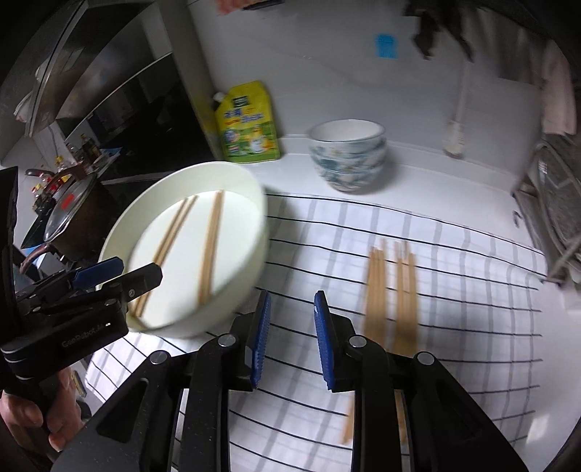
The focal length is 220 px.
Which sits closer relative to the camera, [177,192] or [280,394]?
[280,394]

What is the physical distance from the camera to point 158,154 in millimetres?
465

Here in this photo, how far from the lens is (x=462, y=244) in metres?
0.24

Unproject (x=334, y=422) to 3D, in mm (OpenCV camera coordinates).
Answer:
(45, 181, 175)

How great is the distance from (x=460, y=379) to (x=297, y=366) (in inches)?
7.70

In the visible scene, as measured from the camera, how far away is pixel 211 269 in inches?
11.05

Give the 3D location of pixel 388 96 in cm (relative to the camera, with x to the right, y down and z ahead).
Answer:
(16.8, -26.2, 29.3)

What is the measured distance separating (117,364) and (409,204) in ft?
1.76

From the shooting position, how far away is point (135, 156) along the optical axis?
0.49 m

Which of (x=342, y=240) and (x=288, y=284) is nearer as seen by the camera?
(x=288, y=284)

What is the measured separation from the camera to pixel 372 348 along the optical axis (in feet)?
0.24

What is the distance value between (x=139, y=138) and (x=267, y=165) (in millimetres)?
366

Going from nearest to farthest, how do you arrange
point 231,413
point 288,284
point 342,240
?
1. point 231,413
2. point 288,284
3. point 342,240

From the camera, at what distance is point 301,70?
1.001ft

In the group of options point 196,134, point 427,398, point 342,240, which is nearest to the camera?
point 427,398

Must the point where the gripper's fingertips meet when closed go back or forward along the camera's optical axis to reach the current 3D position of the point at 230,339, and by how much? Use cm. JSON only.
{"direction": "back", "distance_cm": 5.1}

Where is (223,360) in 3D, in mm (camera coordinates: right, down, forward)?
(-24, 40, 69)

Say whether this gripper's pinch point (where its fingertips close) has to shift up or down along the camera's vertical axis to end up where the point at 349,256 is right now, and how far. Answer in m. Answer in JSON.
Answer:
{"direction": "up", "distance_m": 0.025}

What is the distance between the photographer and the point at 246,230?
1.022 feet

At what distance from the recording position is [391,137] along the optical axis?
356mm

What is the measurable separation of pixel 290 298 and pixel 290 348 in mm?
61

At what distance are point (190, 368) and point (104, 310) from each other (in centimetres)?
5.7

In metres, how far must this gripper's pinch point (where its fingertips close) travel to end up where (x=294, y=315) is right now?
0.13

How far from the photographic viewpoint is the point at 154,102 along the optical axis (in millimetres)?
331

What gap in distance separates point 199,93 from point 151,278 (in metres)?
0.39

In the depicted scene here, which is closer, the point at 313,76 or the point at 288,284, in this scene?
the point at 288,284

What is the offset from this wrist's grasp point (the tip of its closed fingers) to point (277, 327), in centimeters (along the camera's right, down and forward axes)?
(-1.7, 5.7, 11.9)
